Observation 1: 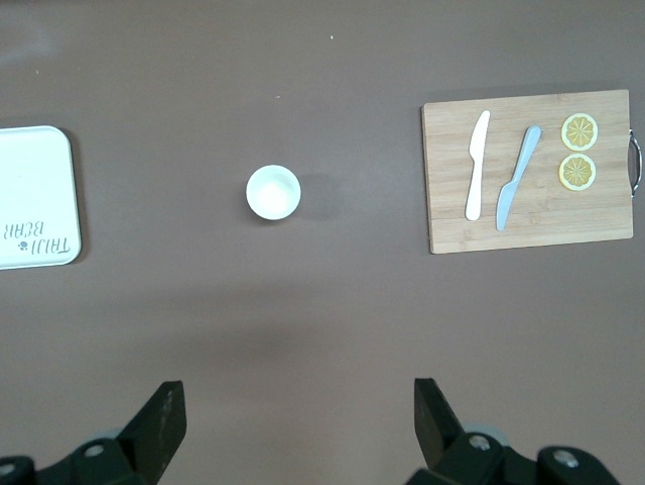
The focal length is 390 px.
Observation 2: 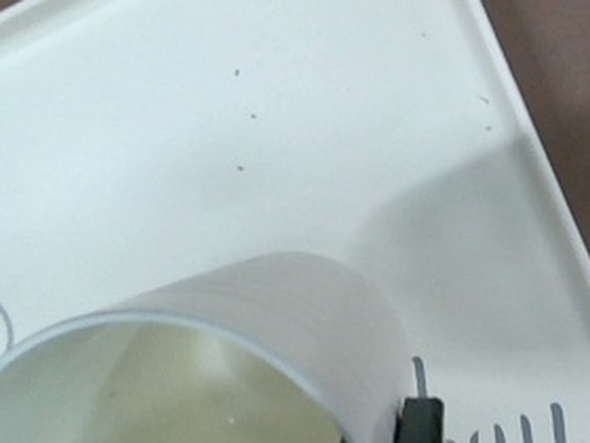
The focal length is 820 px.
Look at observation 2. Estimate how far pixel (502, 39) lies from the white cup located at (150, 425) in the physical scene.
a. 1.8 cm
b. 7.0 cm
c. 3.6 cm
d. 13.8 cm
d
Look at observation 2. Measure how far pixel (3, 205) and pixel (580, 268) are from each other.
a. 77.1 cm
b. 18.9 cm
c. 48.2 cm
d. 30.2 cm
b
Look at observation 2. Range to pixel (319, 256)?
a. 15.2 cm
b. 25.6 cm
b
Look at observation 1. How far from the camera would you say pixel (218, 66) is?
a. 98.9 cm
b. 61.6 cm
b
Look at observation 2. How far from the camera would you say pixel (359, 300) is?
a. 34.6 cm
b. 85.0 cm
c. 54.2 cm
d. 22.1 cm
d
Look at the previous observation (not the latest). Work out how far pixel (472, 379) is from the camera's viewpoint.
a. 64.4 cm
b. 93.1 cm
a
